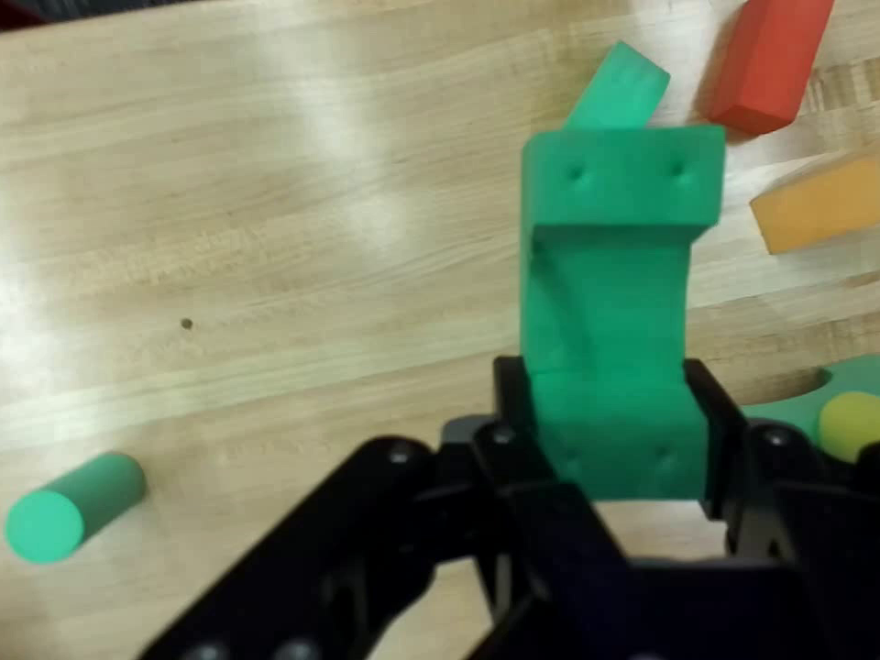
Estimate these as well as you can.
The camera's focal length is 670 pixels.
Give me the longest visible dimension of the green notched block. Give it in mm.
Roughly 77 mm
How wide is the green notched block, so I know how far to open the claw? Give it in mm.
Roughly 37 mm
